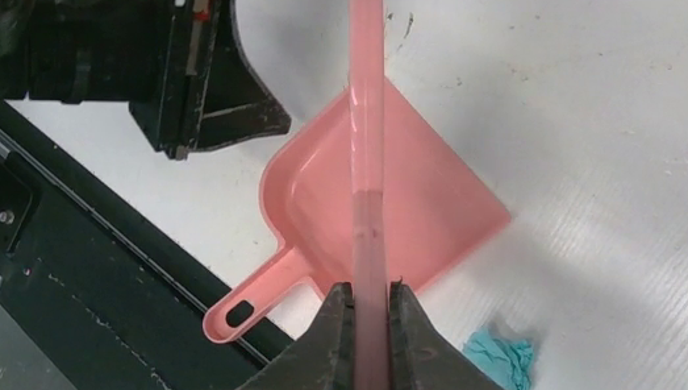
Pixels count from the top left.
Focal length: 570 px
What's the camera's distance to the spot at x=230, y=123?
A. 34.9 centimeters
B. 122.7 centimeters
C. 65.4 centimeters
A
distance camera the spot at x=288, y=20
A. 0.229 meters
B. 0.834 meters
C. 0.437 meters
C
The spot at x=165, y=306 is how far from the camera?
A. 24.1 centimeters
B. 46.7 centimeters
B
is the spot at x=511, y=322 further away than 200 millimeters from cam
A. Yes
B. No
A
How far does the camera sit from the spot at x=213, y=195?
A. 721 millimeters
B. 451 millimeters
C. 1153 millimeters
B
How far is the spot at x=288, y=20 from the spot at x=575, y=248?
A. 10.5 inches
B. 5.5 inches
A
